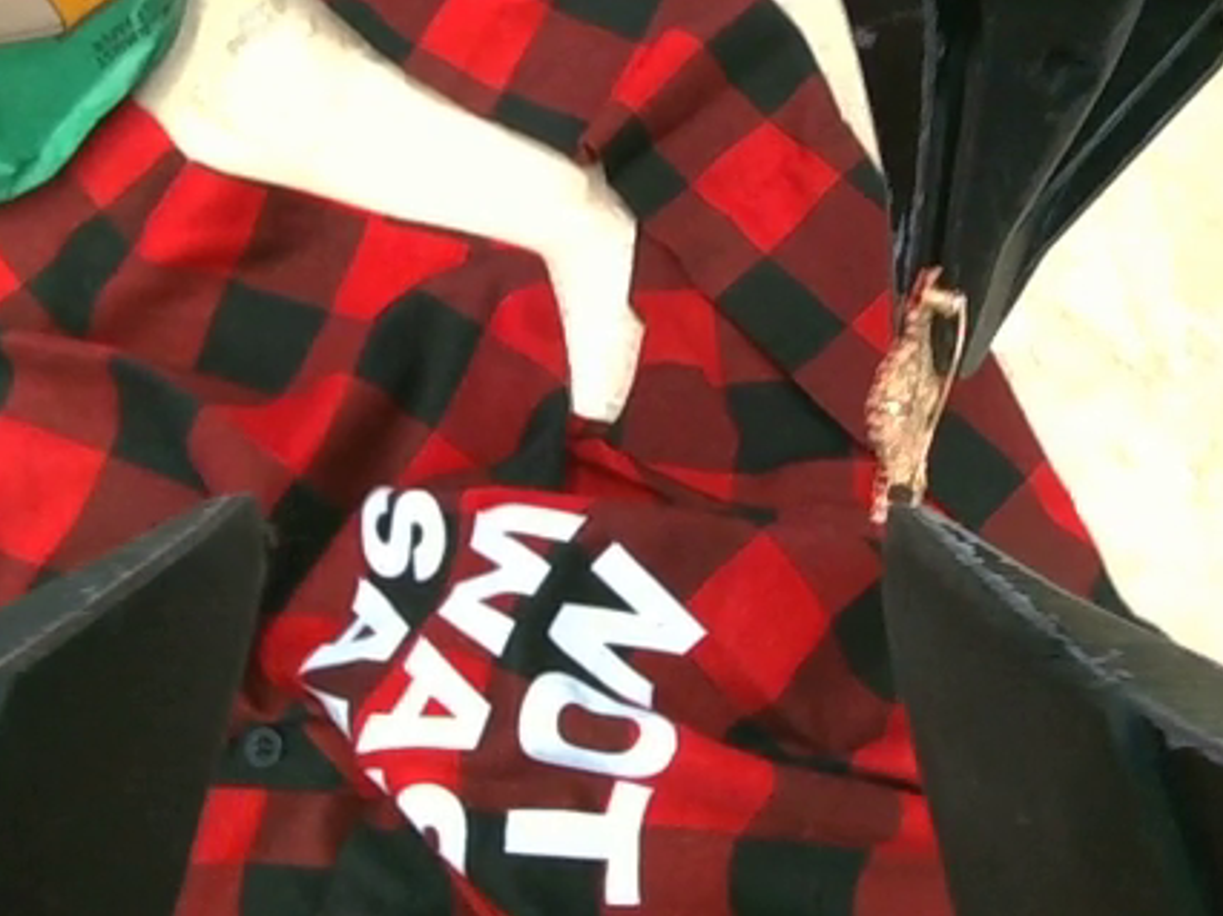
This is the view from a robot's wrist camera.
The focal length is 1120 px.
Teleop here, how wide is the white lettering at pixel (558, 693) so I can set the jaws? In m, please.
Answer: Around 0.018m
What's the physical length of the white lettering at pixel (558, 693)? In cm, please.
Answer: Around 3.7cm
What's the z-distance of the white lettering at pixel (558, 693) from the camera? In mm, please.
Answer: Around 268mm
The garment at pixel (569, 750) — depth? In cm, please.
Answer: Around 26.5cm
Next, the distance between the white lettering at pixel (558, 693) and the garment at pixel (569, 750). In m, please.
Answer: Around 0.013m
